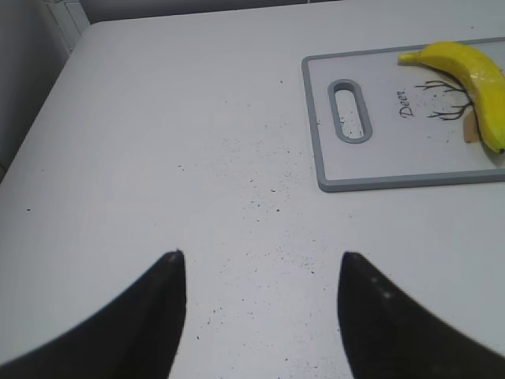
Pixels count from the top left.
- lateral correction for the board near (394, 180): Right.
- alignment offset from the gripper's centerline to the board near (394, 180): Right by 5.4 inches, then down by 2.7 inches.
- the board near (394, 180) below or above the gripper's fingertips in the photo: Above.
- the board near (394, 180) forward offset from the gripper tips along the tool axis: 10.6 inches.
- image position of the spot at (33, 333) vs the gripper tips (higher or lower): Lower.
